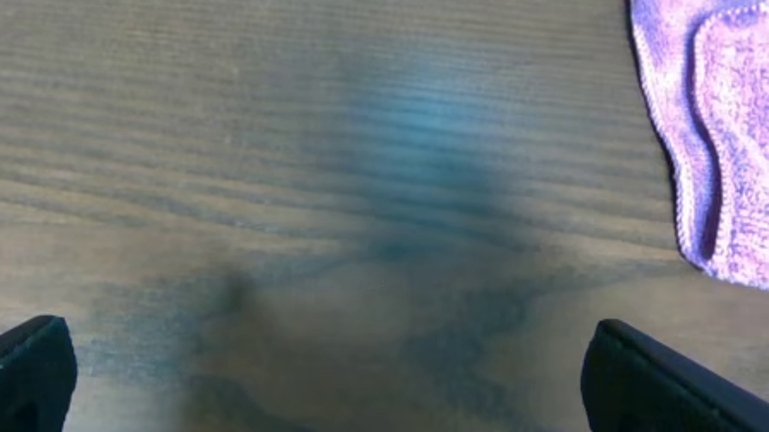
Input: Horizontal alignment with the cloth @ 749,11 requires moving which way, left or right?
Output: right
Input: How far away from the viewer does the cloth @ 749,11 sit?
Output: roughly 23.3 centimetres
Input: Check the wrist cam and decide if the hand goes up or down to aim at the cloth @ 749,11.
Output: up
